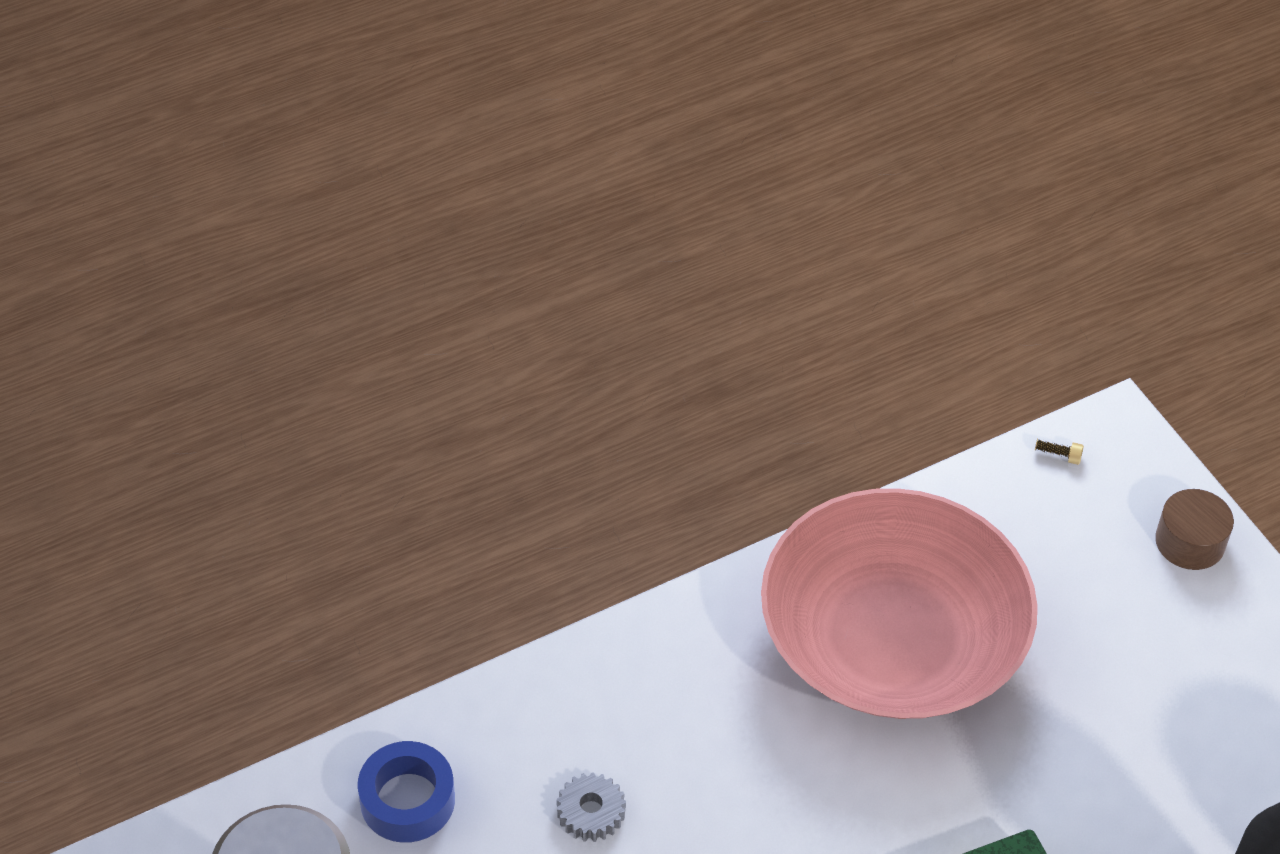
The bolt seen at (1062, 450) — depth?
1.4 m, roughly.
What depth does the camera see the spot at (1002, 295) at?
Roughly 2.3 m.
I'd like to know which is nearer the camera: the spot at (811, 585) or the spot at (285, 812).
I'd say the spot at (285, 812).
Estimate how far from the lens the spot at (1048, 405) is.
2.2 m.
Give me the range from the camera to the cylinder seen at (1194, 529).
Roughly 1.4 m from the viewpoint.
What's the distance from my viewpoint to the gear seen at (594, 820)?
1.3 m.
Find the depth of the spot at (859, 532).
About 1.4 m from the camera.
Camera distance of the spot at (920, 694)?
1.3 m.
